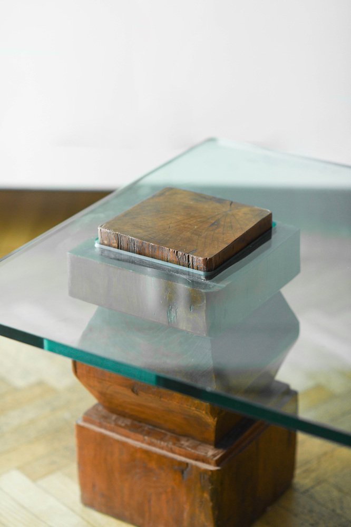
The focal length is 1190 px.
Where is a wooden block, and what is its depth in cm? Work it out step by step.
Position in the image: (185, 228)
Endpoints: (98, 230), (271, 226)
Apparent span = √((271 - 98)² + (230 - 226)²) = 173 px
Physical span ≈ 19.0 cm
Distance from the camera = focal length · physical span / apparent span = 1190 · 19.0 / 173 = 130.7 cm
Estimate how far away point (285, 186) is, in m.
1.552
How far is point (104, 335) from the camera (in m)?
1.194
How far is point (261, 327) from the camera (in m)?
1.217
